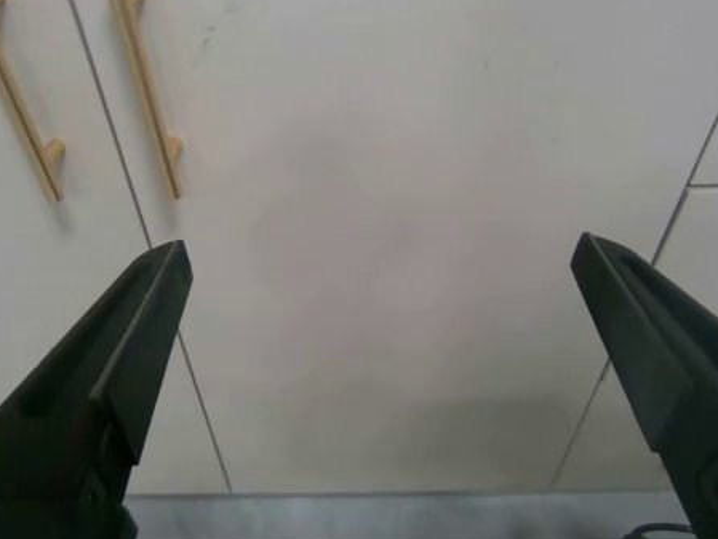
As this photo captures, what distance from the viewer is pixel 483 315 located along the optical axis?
45.1 cm

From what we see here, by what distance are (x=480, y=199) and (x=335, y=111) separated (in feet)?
0.40

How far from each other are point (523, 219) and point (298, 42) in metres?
0.20

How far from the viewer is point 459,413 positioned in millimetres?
548

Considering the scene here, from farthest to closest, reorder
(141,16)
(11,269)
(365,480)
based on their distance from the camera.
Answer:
(365,480), (11,269), (141,16)

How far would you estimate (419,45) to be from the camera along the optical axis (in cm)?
30.2

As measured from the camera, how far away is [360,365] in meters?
0.49

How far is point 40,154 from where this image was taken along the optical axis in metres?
0.33

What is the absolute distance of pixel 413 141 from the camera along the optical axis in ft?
1.12

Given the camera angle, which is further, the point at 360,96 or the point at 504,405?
the point at 504,405

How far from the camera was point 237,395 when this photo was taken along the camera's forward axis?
51.7 cm

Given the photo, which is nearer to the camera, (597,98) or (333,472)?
(597,98)

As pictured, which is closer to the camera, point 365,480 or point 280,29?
point 280,29

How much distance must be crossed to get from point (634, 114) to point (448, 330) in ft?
0.72

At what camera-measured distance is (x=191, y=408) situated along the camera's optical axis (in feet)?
1.73

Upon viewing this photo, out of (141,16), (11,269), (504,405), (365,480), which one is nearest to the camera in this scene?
(141,16)

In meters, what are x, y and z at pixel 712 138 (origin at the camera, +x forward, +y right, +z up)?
(0.348, 0.232, 0.086)

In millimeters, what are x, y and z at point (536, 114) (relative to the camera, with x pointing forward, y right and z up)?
(332, 111, 98)

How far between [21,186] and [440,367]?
371 millimetres

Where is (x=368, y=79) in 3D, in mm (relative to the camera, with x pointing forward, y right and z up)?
(313, 5, 113)

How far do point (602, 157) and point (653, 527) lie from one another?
1.935 feet

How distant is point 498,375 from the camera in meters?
0.51

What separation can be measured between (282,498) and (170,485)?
20.3 cm
